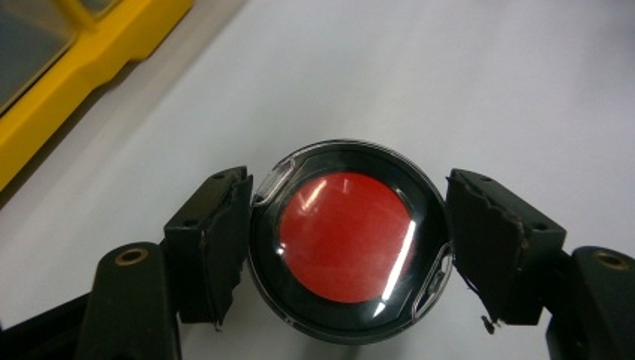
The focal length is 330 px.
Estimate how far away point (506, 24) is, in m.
0.196
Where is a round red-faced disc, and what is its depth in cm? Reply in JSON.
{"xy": [348, 243], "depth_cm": 8.4}
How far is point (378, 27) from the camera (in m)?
0.196
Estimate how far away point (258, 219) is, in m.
0.085
